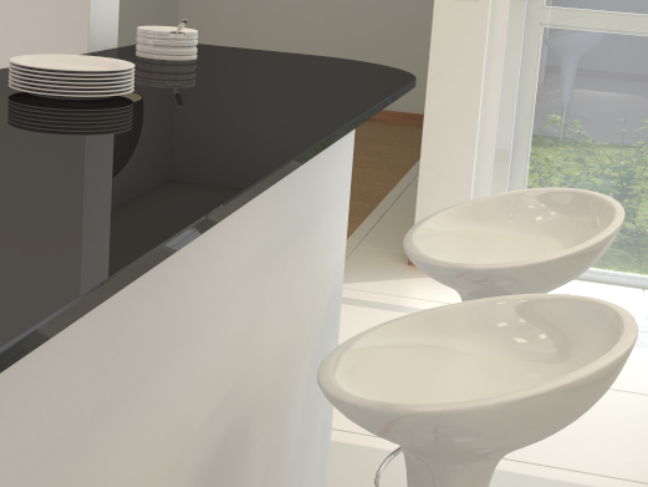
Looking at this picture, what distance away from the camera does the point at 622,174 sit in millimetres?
5124

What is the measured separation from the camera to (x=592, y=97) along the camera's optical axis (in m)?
5.07

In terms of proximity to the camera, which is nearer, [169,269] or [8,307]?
[8,307]

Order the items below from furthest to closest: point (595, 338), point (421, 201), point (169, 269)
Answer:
point (421, 201) > point (595, 338) > point (169, 269)

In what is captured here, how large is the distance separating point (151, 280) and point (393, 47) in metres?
8.18

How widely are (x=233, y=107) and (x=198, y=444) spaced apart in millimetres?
576

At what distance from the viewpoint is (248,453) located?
188 centimetres

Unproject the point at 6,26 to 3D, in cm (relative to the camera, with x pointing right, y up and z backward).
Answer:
(-73, 50, -251)

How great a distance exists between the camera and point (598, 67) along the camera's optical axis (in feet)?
16.5

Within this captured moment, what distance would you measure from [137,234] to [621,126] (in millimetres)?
4331

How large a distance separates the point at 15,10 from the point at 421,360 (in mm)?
1372

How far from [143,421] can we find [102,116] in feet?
1.74

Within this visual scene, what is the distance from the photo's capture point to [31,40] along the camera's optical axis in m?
2.50

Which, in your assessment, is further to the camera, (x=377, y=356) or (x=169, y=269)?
(x=377, y=356)

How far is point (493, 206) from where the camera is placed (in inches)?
97.5

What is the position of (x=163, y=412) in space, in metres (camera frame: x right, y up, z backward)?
(-0.20, -0.21, -1.44)

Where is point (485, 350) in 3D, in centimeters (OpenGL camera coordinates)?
(25, -17, -174)

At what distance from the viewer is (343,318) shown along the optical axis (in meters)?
4.52

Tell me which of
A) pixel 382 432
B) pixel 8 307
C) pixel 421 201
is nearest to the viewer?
pixel 8 307

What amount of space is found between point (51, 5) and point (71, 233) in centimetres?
156

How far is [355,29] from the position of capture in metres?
9.33

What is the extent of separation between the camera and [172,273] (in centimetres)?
139

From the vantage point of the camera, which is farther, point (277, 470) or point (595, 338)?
point (277, 470)
